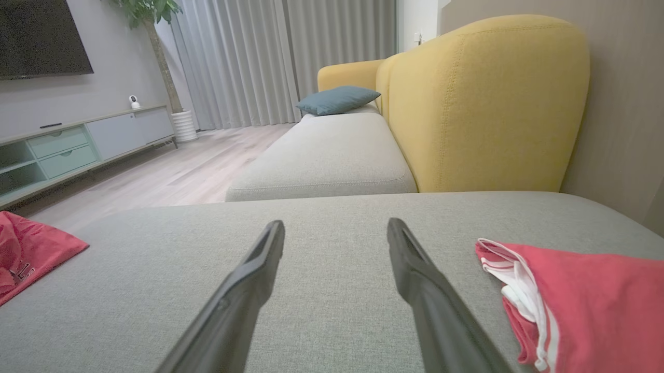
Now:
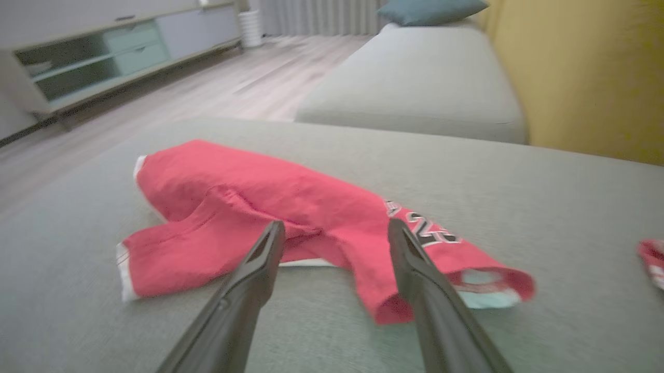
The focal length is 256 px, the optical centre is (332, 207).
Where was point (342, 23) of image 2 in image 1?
[270, 115]
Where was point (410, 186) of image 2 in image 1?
[313, 237]
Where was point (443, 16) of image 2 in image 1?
[347, 105]
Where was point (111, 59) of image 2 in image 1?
[33, 165]
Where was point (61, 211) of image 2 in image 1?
out of view
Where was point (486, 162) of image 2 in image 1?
[372, 210]
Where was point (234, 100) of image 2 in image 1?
[170, 190]
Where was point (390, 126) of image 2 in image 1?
[308, 194]
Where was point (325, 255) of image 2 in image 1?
hidden
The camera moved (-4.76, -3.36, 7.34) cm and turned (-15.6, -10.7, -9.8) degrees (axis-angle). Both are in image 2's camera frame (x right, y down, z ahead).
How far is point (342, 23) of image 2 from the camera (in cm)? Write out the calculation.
In image 1: (270, 115)
Lens distortion: small
With the camera's turn undone = (270, 115) rotated by (15.6, 10.7, 9.8) degrees = (338, 22)
Shift in x = 338 - 342 = -4 px, too small to triangulate
Depth by eye ≈ 328.3 cm
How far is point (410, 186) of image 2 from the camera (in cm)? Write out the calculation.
In image 1: (313, 237)
Lens distortion: small
With the camera's turn undone = (313, 237) rotated by (15.6, 10.7, 9.8) degrees = (362, 167)
Shift in x = 362 - 410 = -48 px
Pixels from centre = 362 - 332 = 30 px
Depth = (focal length × move right - pixels from centre × move ahead) / shift = (256 × (-4.76) - 30 × 7.34) / (-48) = (-1218.56 - 220.2) / (-48) = -1438.76 / (-48) = 30.0 cm
